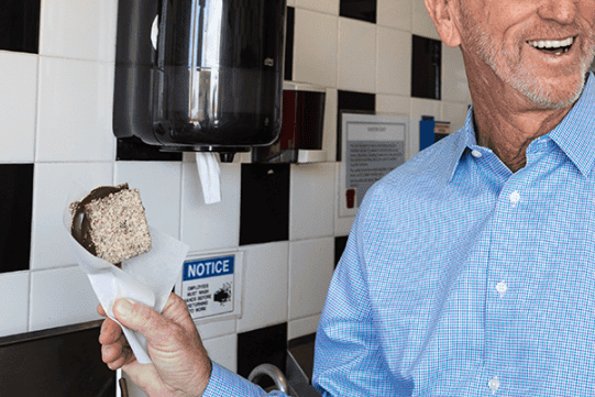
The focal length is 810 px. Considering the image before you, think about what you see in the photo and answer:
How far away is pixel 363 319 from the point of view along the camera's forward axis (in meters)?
1.25

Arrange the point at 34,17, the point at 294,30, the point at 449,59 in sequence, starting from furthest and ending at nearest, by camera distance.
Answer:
the point at 449,59, the point at 294,30, the point at 34,17

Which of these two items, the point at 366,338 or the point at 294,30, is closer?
the point at 366,338

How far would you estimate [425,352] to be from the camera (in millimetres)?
1120

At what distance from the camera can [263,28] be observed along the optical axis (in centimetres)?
149

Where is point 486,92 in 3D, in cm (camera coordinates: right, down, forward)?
(28, -16, 120)

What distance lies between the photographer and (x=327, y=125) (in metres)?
2.14

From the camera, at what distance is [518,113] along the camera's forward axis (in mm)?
1161

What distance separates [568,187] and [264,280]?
3.38 feet

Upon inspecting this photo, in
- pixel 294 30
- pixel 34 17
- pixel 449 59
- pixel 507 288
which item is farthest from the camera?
pixel 449 59

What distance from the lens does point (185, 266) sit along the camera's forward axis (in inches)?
68.9

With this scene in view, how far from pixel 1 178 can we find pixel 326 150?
3.02 feet

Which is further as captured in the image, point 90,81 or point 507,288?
point 90,81

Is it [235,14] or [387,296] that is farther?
[235,14]

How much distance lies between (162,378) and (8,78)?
632 mm

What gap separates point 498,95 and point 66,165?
2.58 ft

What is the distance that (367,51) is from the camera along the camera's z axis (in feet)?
7.55

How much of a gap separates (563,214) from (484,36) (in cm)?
29

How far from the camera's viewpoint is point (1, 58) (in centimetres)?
137

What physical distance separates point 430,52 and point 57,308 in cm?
156

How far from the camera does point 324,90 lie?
6.44 ft

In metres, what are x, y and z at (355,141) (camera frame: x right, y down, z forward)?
(0.16, -0.16, 2.27)

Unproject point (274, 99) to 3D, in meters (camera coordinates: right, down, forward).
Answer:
(-0.04, -0.19, 1.54)
